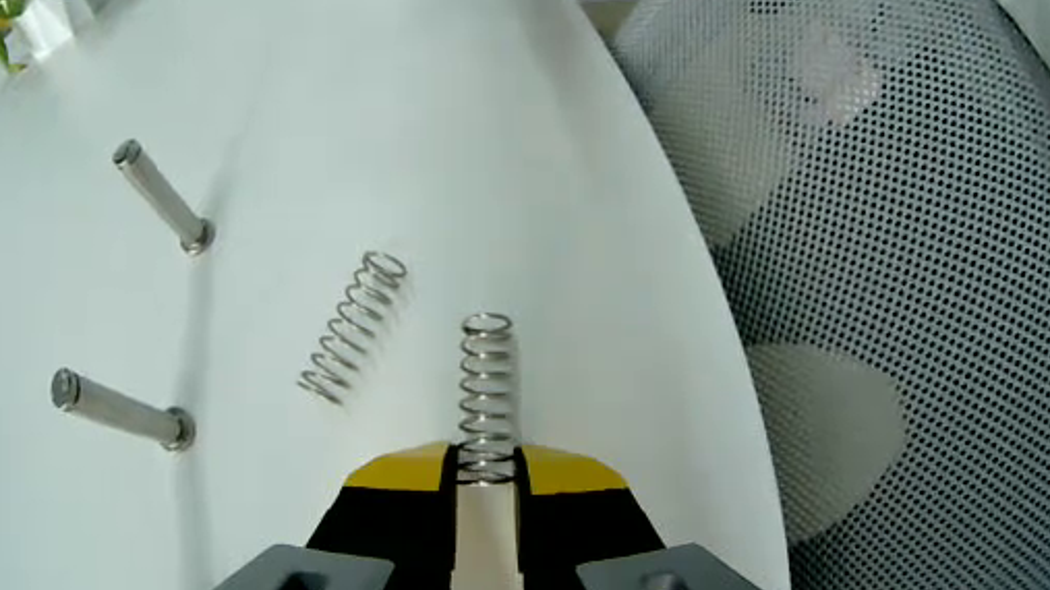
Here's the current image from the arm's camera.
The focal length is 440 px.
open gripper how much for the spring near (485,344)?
0.017 metres
